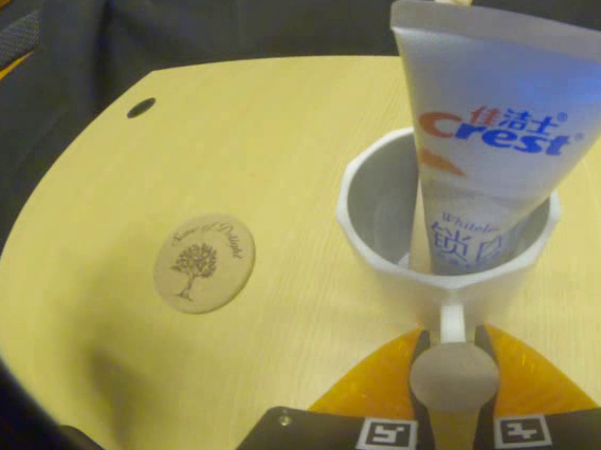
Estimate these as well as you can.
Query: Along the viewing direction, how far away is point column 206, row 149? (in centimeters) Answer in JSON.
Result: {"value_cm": 35.3}
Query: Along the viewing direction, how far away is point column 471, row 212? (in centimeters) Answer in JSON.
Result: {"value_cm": 8.0}
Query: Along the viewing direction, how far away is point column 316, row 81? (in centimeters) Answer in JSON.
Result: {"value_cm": 39.6}
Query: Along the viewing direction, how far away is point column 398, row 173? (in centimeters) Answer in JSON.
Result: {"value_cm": 14.4}
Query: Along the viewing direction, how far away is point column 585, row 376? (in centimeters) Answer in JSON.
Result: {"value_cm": 12.1}
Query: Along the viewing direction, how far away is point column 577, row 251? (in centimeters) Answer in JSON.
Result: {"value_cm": 16.7}
